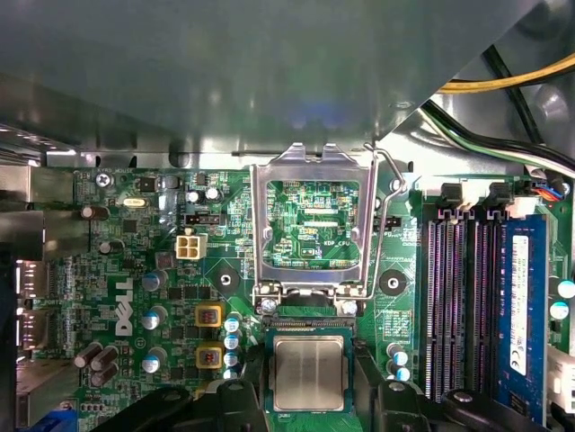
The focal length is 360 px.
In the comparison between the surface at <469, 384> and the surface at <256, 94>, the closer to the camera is the surface at <256, 94>.
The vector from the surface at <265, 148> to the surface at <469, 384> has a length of 5.4 in.
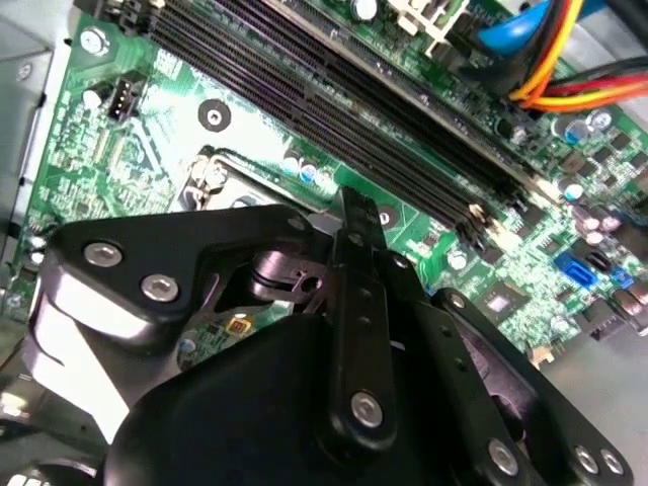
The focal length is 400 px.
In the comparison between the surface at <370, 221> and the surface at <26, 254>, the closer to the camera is the surface at <370, 221>.
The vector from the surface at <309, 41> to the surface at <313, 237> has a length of 2.4 in.
